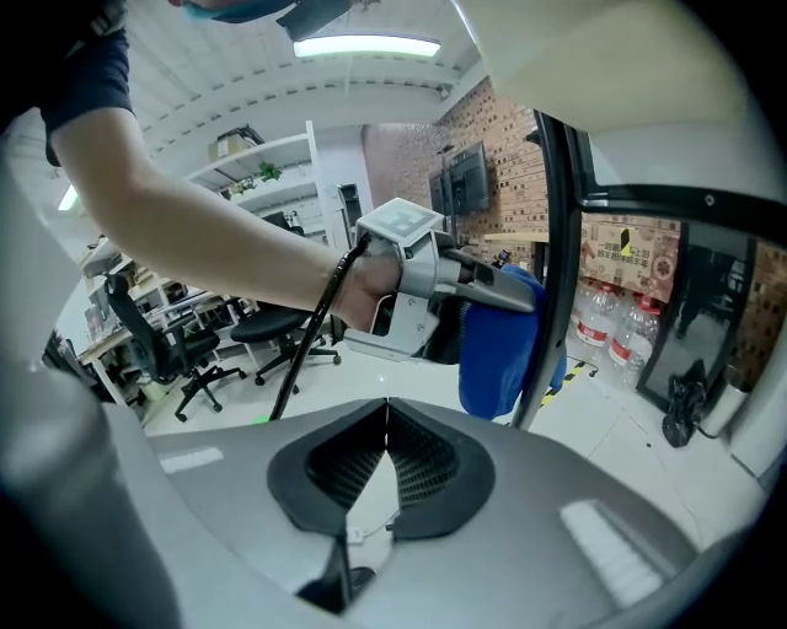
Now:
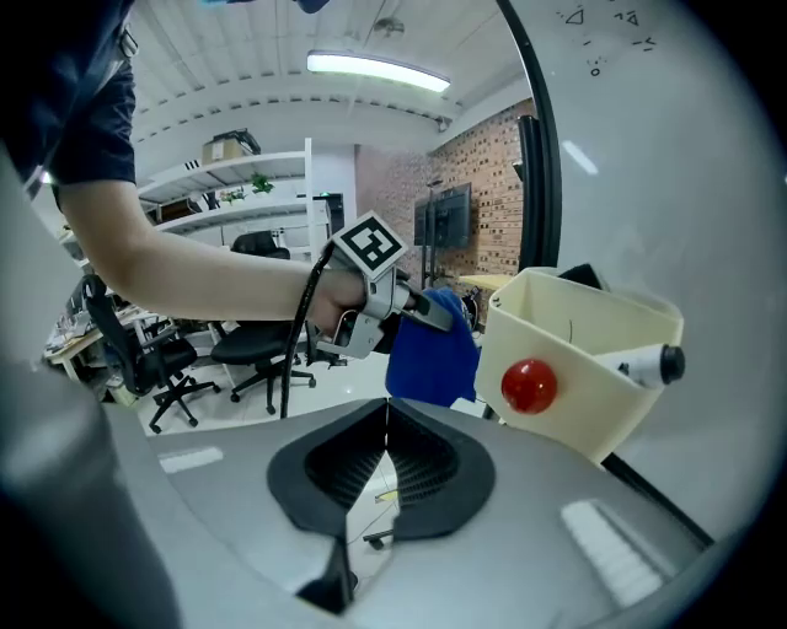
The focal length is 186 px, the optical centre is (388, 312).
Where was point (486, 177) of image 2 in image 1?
[497, 134]
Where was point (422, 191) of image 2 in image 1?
[434, 162]
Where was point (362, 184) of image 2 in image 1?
[373, 171]
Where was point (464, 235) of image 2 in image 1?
[484, 196]
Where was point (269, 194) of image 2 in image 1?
[279, 180]
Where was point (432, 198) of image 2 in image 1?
[445, 165]
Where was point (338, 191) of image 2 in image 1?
[351, 182]
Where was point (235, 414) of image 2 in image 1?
[259, 397]
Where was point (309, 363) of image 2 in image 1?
[334, 342]
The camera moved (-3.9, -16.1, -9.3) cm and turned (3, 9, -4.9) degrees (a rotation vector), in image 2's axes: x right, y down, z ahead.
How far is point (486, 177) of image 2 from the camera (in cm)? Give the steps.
In image 1: (497, 134)
Lens distortion: too large to triangulate
Depth ≈ 163.8 cm
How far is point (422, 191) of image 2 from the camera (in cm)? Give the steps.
In image 1: (434, 162)
Lens distortion: too large to triangulate
Depth ≈ 271.6 cm
